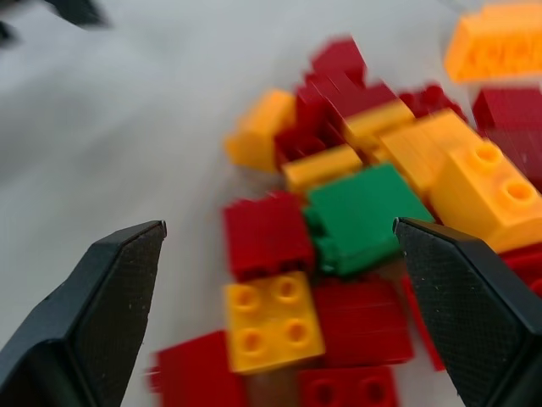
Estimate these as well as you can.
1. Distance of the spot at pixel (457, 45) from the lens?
196 millimeters.
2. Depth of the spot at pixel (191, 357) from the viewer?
117 millimeters.
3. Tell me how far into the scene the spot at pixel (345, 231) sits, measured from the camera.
119 millimeters.
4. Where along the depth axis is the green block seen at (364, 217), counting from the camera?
121 millimeters.
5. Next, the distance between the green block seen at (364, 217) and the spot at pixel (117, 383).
91 millimeters.
